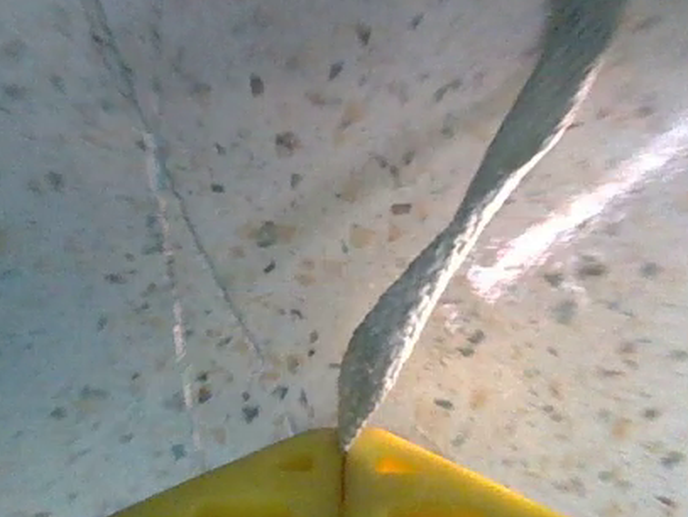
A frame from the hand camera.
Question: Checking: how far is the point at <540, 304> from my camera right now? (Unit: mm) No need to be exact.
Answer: About 106 mm.

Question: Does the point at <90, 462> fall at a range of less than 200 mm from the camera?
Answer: yes

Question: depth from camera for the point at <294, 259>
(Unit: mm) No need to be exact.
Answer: Around 100 mm.

